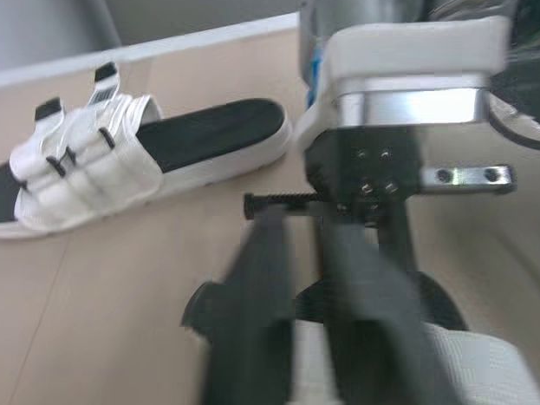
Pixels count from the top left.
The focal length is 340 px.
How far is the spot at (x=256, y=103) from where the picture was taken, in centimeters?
29.7 centimeters.

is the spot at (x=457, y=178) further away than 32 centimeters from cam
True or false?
False.

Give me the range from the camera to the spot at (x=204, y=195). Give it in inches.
10.6 inches.

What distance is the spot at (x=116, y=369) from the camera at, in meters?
0.174 meters.

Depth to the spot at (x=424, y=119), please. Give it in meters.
0.097 meters.

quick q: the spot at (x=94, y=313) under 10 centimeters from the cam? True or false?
False.

